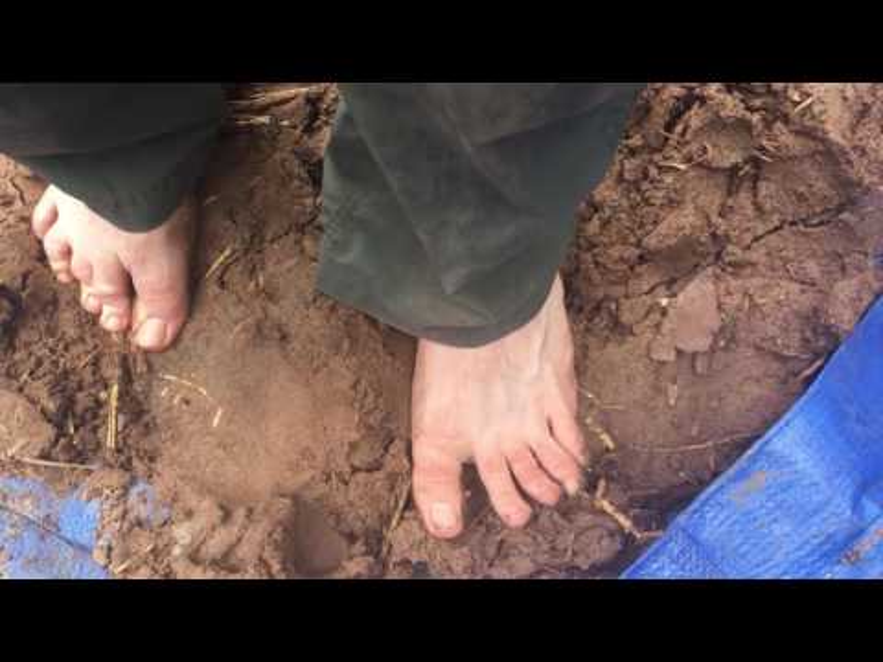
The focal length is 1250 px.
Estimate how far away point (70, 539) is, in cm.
73.9
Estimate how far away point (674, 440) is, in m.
0.779
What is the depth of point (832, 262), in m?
0.785
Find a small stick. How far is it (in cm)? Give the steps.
Pixel: (698, 445)
Edge pixels: (630, 449), (758, 434)
Apparent size = sqrt((758 - 630)^2 + (449 - 434)^2) = 129 px
Real size: about 8.0 cm
Distance = focal length * real size / apparent size = 1250 * 8.0 / 129 = 77.5 cm
